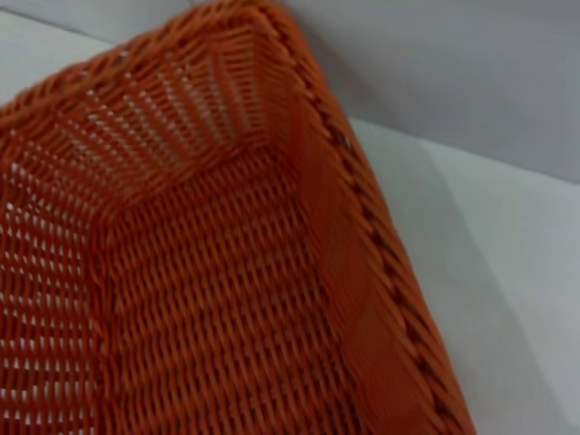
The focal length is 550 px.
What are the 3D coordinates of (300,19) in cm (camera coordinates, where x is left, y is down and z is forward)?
(-0.2, -10.7, 29.5)

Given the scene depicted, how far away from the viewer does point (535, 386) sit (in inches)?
10.25

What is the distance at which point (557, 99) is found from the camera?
0.841 feet

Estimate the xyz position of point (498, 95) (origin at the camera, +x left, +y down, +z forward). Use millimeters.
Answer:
(-100, -61, 273)

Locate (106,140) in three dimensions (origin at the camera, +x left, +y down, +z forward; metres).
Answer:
(0.118, -0.049, 0.344)

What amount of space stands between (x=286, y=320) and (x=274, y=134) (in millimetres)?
125

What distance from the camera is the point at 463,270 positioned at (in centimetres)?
29.6

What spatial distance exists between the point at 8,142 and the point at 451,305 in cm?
26.7

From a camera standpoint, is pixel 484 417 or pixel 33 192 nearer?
pixel 484 417

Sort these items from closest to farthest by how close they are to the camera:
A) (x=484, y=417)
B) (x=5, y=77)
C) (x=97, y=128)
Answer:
(x=484, y=417), (x=97, y=128), (x=5, y=77)

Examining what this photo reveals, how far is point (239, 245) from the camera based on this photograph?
1.142ft

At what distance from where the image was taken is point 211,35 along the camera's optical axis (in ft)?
1.001

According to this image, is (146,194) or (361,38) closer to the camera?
(361,38)

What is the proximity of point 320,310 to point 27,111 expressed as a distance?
20.1 cm

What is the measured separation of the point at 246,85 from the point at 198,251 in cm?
10.9

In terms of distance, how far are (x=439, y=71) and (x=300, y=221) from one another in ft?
0.397

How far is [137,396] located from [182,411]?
0.032 metres

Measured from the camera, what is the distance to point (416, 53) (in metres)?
0.271

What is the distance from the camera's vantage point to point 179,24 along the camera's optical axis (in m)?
0.305

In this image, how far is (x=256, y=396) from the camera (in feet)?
0.973

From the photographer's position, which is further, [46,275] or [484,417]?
[46,275]

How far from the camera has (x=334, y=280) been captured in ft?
0.946

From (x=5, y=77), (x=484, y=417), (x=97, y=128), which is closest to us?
(x=484, y=417)
